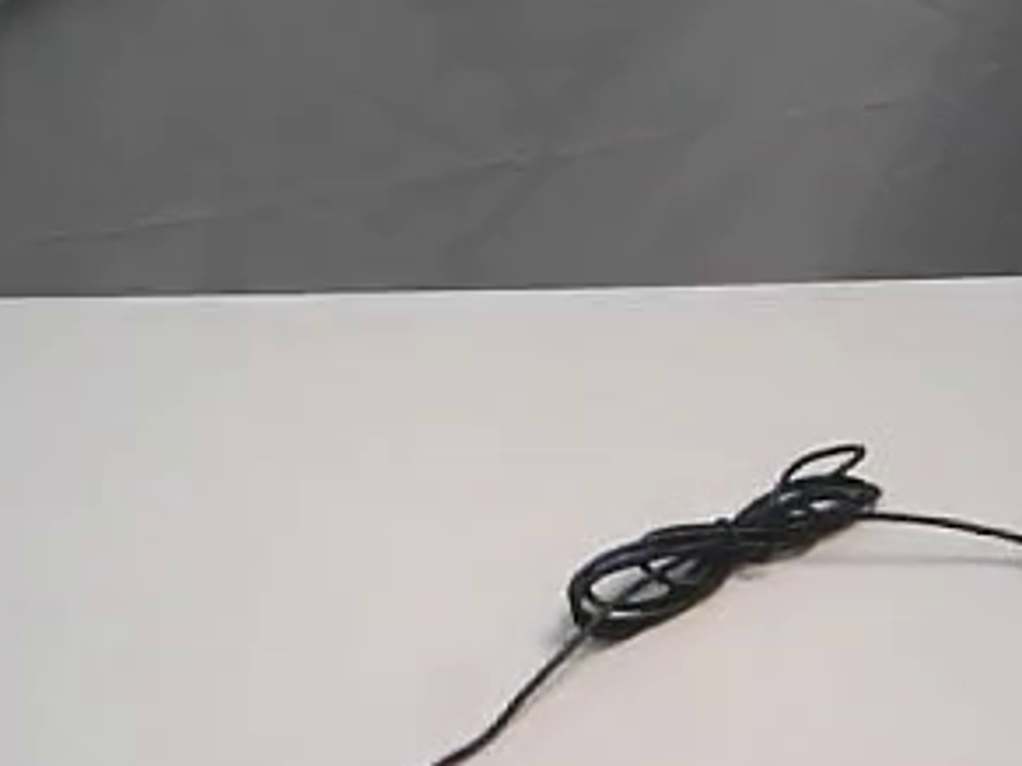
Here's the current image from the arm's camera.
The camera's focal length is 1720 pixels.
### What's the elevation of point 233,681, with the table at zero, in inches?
0.0 inches

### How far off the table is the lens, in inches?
11.3 inches

